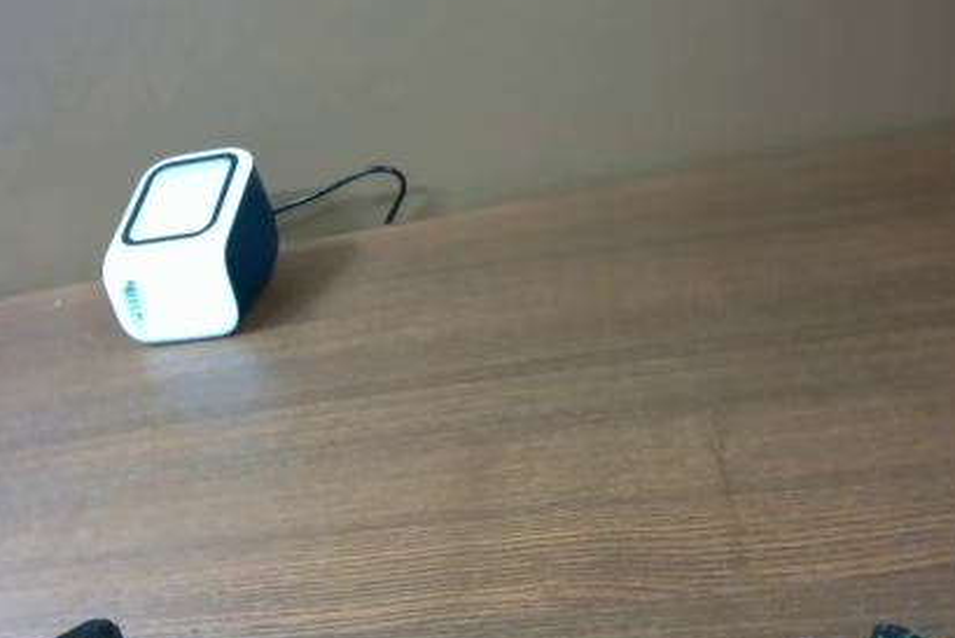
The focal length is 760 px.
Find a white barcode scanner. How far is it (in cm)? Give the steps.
Pixel: (192, 251)
Edges: (107, 258), (276, 234)
Apparent size = √((276 − 107)² + (258 − 234)²) = 171 px
Physical size ≈ 11.0 cm
Depth = focal length × physical size / apparent size = 760 × 11.0 / 171 = 48.9 cm
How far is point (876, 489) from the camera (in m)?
0.290
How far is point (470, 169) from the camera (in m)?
0.591
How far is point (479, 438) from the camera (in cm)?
36.3
